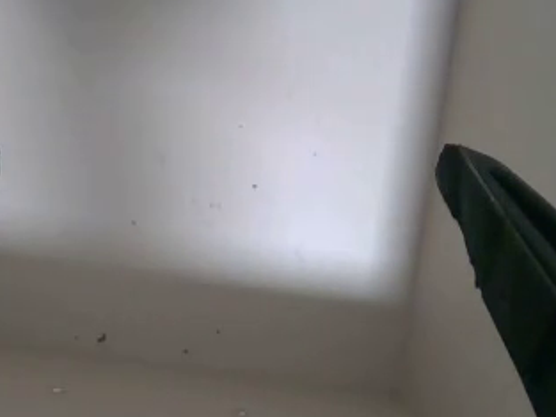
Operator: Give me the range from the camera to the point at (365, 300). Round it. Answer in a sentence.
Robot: I'd estimate 0.35 m.
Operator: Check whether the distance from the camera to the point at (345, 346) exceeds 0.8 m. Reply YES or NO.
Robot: NO
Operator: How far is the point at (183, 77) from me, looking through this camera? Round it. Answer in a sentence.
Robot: Its depth is about 0.31 m.
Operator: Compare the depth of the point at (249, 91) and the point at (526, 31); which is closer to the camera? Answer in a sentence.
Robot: The point at (526, 31) sits closer.
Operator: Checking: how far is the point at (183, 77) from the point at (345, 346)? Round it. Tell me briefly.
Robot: Looks like 0.18 m.
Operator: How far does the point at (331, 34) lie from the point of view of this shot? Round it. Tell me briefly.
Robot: 0.33 m.
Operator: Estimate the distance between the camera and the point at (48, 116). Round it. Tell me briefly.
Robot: Depth: 0.30 m.
